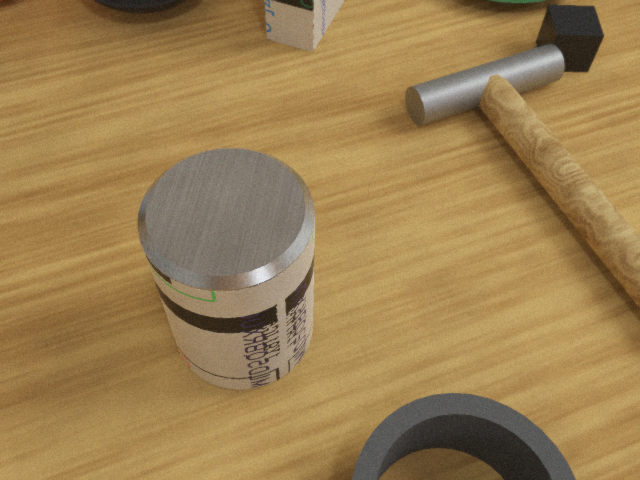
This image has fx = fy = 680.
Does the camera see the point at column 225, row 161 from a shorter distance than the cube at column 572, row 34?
yes
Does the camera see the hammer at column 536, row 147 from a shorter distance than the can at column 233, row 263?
no
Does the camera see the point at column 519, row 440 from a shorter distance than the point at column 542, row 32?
yes
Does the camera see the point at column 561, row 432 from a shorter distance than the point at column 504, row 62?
yes
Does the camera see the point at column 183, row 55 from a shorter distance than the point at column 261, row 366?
no
